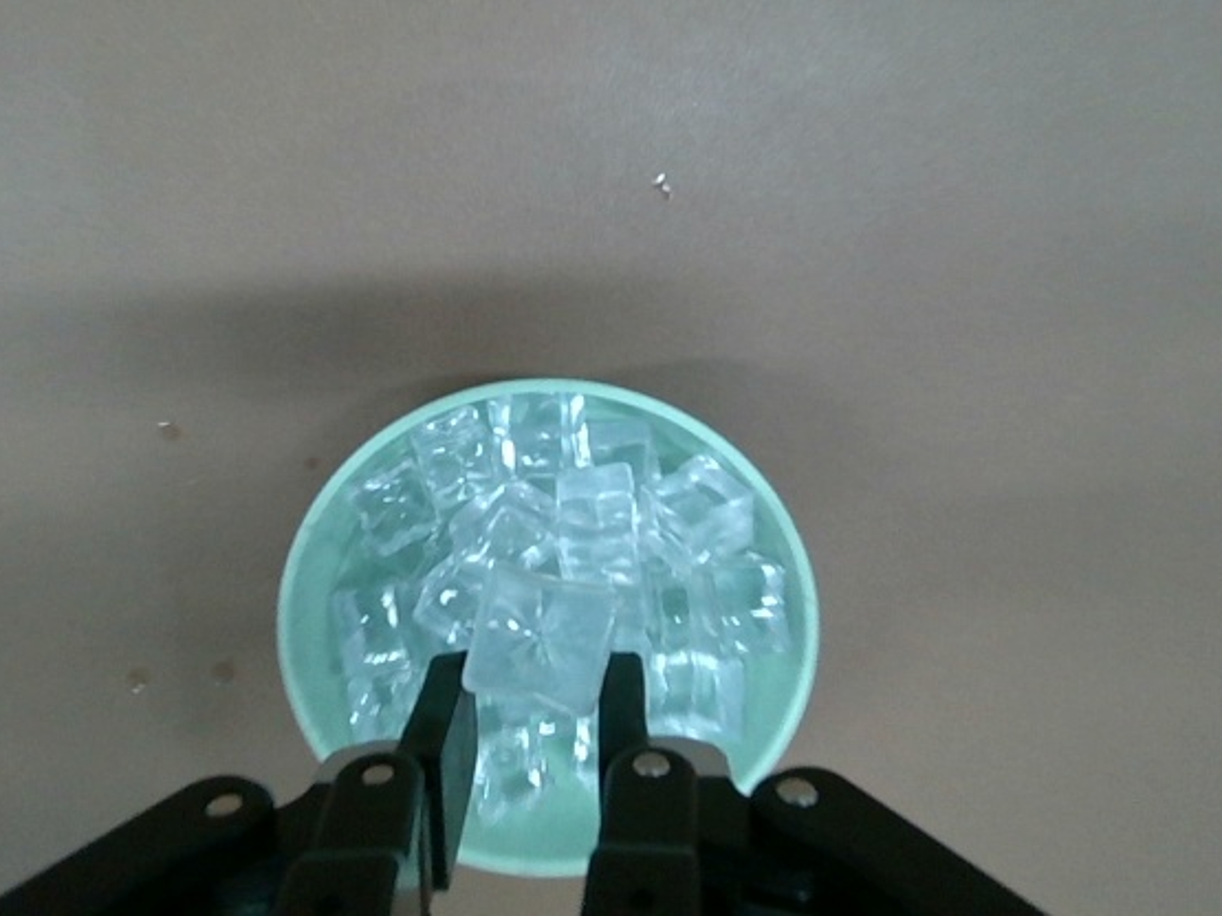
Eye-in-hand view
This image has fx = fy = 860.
A gripper closing on the ice cube at (701, 507) needs an opening of about 27 millimeters.
The distance between the lens and the green bowl is 233 millimeters.
The actual distance between the green bowl at (553, 840) and the ice cube at (701, 507) is close to 103 millimeters.
From the viewpoint of this photo, the ice cube at (701, 507) is 216 millimeters away.
